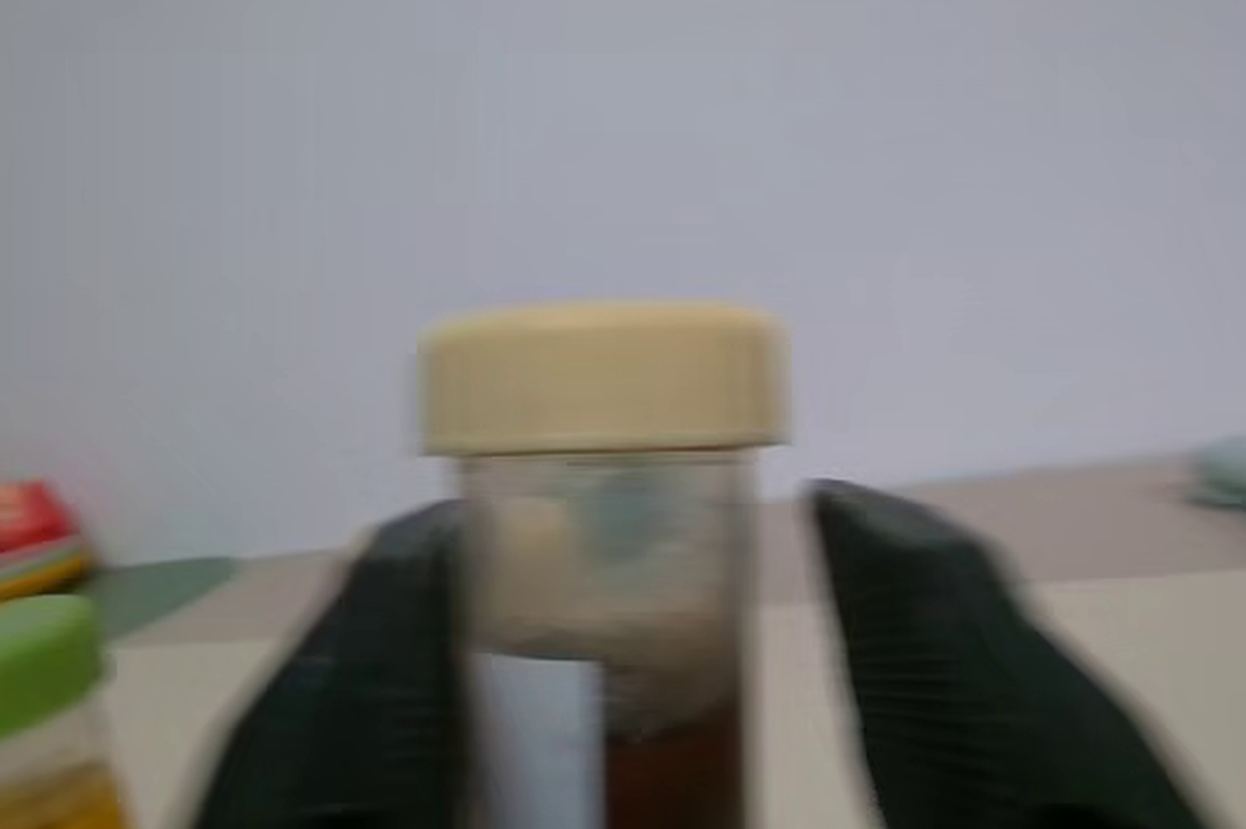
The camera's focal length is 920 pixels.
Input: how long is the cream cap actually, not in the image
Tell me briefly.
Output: Approximately 1.4 inches.
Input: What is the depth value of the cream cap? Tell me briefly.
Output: That's 3.2 inches.
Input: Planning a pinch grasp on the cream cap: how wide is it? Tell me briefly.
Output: Close to 0.5 inches.
